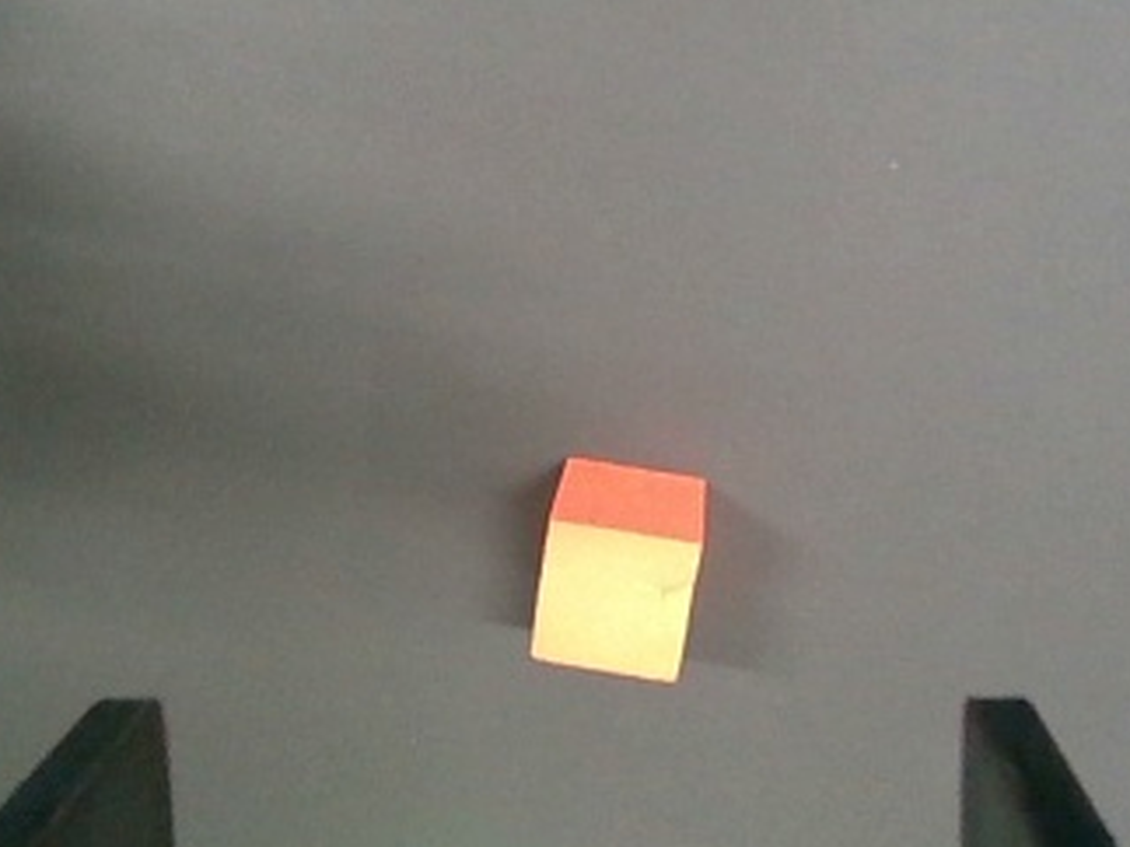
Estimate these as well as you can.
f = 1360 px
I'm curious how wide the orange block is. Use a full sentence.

The true width of the orange block is 2.3 inches.

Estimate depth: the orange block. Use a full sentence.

In camera coordinates, the orange block has a depth of 20.6 inches.

